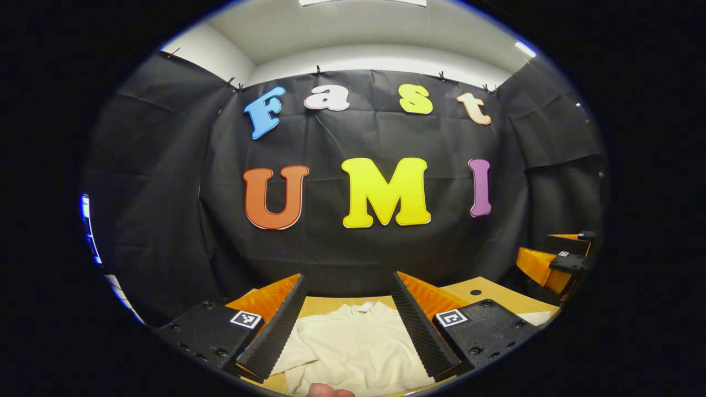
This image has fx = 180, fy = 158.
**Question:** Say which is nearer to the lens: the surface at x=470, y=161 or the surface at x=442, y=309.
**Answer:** the surface at x=442, y=309

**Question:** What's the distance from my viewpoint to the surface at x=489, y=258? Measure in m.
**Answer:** around 0.632m

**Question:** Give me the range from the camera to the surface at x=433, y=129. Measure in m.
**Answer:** around 0.683m

